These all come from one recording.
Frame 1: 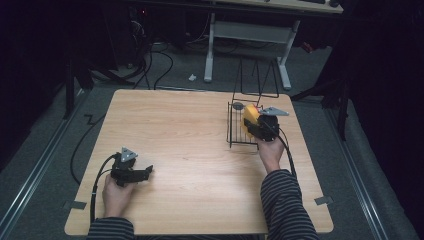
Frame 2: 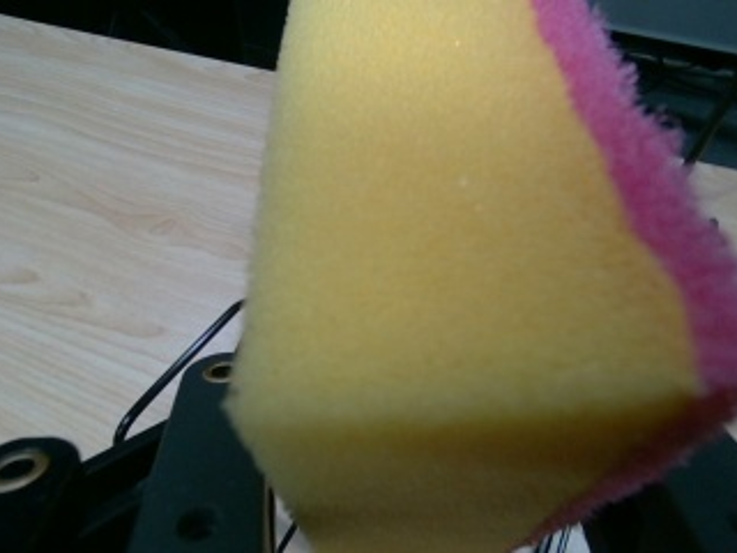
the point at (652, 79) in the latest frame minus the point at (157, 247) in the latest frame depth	133.6 cm
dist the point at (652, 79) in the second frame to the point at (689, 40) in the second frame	36.2 cm
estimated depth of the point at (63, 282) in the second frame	25.7 cm
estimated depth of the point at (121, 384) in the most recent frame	21.8 cm
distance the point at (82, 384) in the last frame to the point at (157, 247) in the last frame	8.4 cm
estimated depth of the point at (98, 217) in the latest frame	28.9 cm
